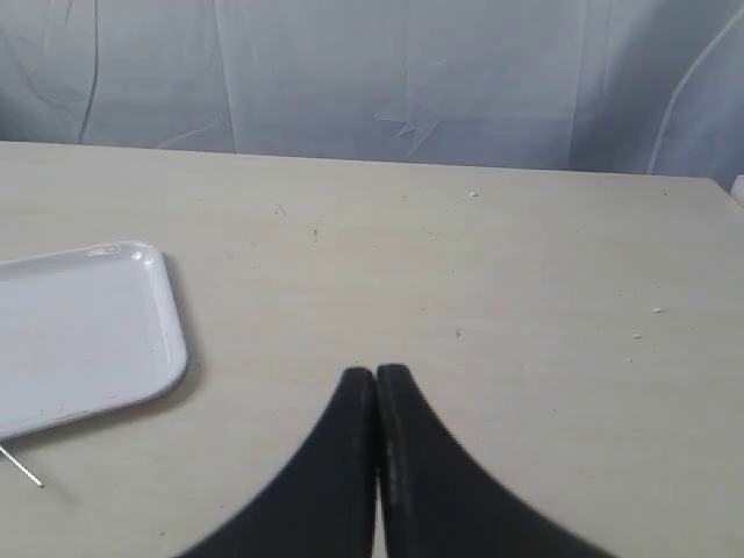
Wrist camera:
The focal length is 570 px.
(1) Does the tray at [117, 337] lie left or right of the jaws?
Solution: left
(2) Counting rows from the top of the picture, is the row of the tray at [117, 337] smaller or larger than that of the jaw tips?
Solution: smaller
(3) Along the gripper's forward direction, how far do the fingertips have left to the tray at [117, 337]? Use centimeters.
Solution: 26.0
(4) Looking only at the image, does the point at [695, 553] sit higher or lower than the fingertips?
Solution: lower
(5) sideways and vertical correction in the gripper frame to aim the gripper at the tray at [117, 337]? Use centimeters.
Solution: left 17.6 / down 12.2
